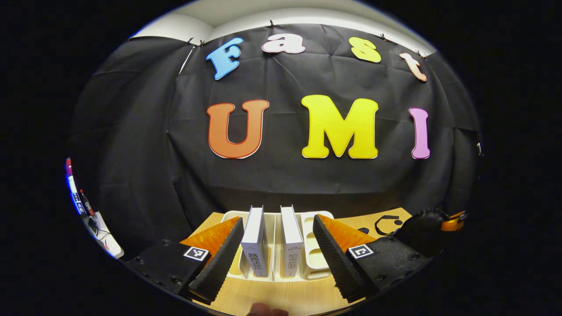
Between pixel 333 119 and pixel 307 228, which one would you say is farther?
pixel 333 119

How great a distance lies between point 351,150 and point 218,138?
0.572 metres

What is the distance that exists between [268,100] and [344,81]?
35.8cm

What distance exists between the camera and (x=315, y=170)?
541mm

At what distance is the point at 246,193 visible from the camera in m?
0.590

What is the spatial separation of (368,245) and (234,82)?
2.375 feet

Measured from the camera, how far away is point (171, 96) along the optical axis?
20.44 inches

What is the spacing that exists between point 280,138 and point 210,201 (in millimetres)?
520

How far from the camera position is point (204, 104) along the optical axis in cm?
54.8

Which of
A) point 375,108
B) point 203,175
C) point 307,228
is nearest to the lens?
point 307,228

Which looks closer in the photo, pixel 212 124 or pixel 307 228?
pixel 307 228

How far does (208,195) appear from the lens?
0.633 m

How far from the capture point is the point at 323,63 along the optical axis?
0.478 m

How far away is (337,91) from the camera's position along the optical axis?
0.488 meters

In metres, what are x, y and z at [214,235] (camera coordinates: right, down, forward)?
(-0.061, 0.079, 0.100)

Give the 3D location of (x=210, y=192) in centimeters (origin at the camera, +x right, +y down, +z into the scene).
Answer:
(-34.7, 18.3, 61.8)

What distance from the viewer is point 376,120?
0.476m
